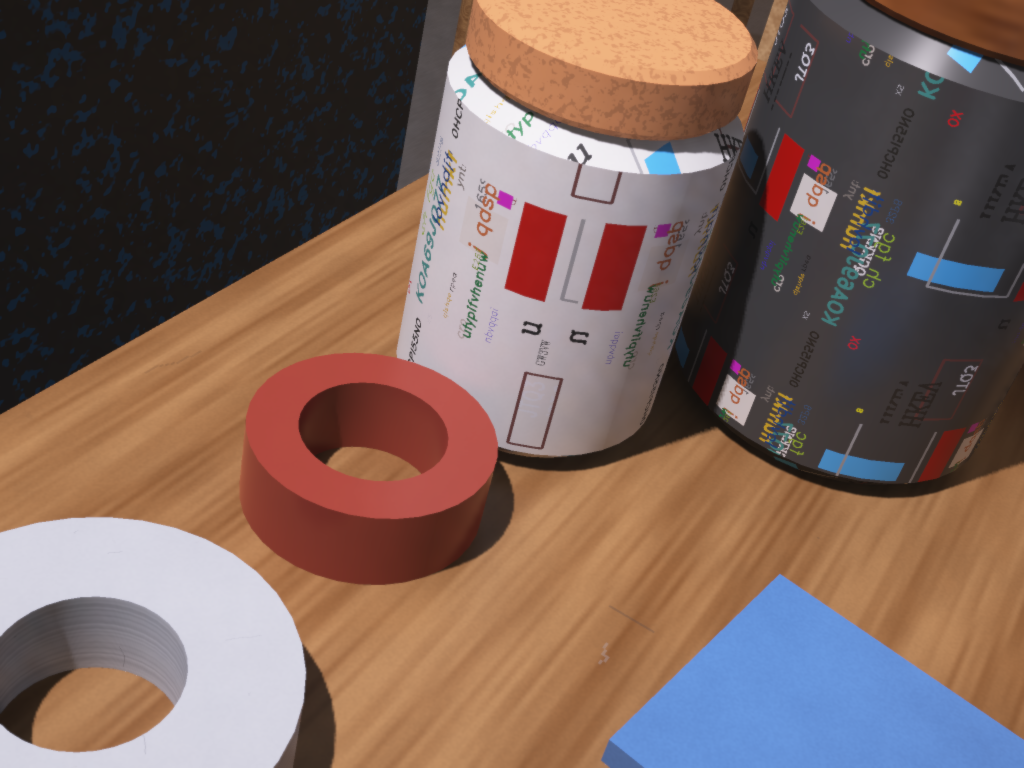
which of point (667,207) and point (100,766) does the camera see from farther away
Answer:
point (667,207)
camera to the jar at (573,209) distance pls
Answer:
25.7 centimeters
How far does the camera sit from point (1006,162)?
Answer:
26.1 centimeters
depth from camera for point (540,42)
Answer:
24.5 centimeters
